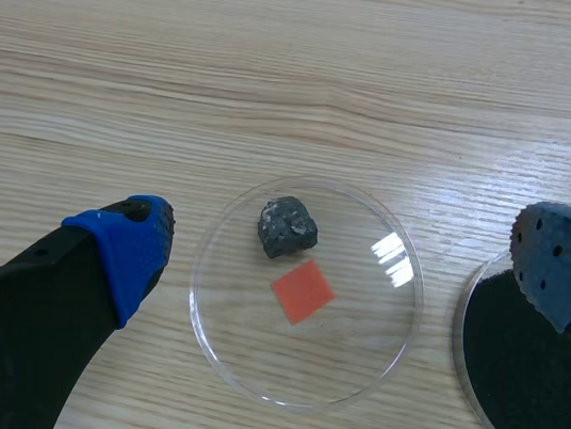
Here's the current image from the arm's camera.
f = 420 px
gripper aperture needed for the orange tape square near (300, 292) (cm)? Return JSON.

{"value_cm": 2.1}

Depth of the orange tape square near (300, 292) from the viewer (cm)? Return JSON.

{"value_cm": 17.1}

